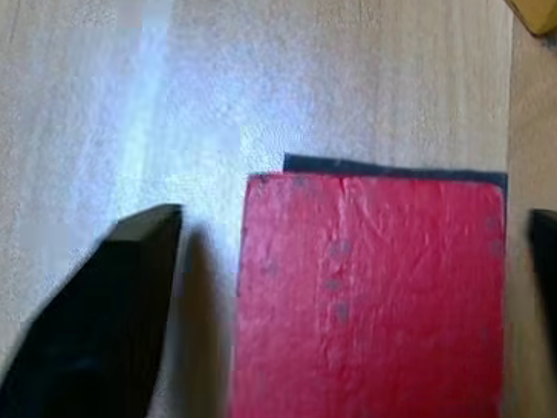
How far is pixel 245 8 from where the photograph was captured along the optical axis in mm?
142

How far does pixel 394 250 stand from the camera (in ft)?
0.34

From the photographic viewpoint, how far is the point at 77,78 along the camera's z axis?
5.61 inches

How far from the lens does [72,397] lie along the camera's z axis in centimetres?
8.9

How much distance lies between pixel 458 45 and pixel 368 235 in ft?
0.19

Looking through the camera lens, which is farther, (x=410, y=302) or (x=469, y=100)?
(x=469, y=100)

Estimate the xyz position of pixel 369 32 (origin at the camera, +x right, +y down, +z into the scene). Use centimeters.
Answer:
(2.1, -4.1, 13.8)

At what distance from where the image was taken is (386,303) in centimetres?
10.3

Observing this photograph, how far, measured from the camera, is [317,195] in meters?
0.11

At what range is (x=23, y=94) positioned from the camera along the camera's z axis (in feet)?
0.47

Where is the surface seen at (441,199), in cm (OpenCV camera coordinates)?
(2.9, -0.2, 10.5)

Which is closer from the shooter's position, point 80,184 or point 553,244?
point 553,244

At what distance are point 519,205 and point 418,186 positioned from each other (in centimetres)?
3.4

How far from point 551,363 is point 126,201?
96 mm

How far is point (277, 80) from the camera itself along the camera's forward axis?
139 mm

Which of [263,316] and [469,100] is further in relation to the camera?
[469,100]

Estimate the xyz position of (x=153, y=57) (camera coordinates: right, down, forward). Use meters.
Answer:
(-0.029, -0.035, 0.142)

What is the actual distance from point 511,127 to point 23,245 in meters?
0.11

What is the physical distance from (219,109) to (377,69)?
0.122ft

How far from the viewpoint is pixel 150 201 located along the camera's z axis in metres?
0.14

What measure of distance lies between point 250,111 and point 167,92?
20 millimetres
